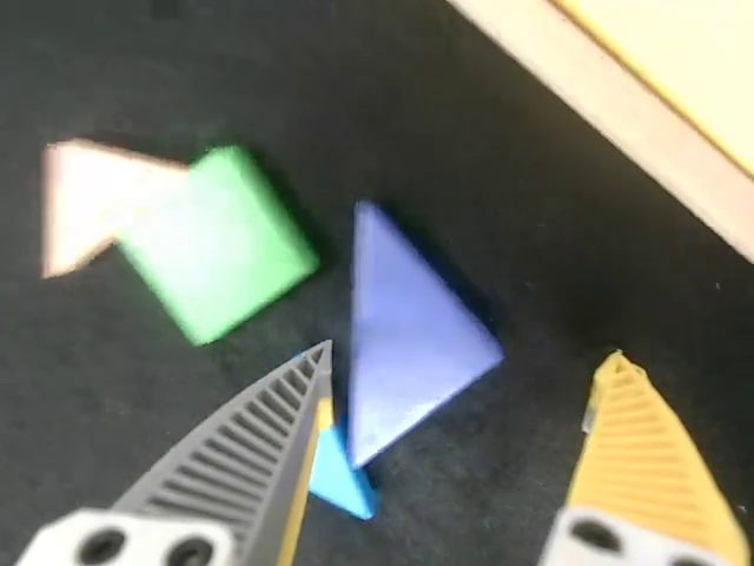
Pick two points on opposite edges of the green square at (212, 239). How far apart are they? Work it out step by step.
Actual span ≈ 3.4 cm
Opposite edges: (179, 195), (262, 306)
Span in the image = √((262 − 179)² + (306 − 195)²) = 139 px
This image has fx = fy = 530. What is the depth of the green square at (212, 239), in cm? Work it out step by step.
Distance = focal length × actual span ÷ span in the image = 530 × 3.4 ÷ 139 = 13.0 cm
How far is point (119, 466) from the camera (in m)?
0.162
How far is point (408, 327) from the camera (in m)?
0.126
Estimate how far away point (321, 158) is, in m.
0.128
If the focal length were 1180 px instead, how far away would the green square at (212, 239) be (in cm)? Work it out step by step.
Distance = focal length × actual span ÷ span in the image = 1180 × 3.4 ÷ 139 = 28.9 cm
